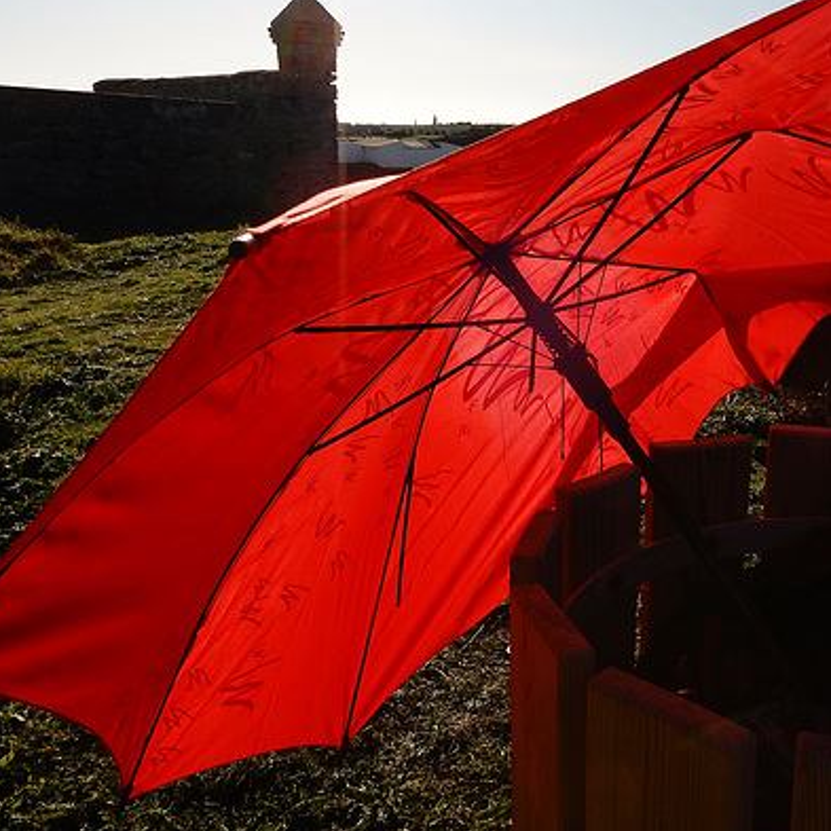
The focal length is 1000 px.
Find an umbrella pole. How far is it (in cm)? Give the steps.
Position in the image: (599, 402)
Edge pixels: (413, 191), (777, 656)
Span in the image = sqrt((777 - 413)^2 + (656 - 191)^2) = 591 px
Actual span ≈ 54.3 cm
Depth = focal length * actual span / span in the image = 1000 * 54.3 / 591 = 91.9 cm
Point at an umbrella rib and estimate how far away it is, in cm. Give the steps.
Position in the image: (290, 478)
Edge pixels: (125, 791), (481, 271)
Span in the image = sqrt((481 - 125)^2 + (791 - 271)^2) = 630 px
Actual span ≈ 53.7 cm
Depth = focal length * actual span / span in the image = 1000 * 53.7 / 630 = 85.2 cm
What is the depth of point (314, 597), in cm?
94.4
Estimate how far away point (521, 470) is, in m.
1.123
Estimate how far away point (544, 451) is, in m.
1.143
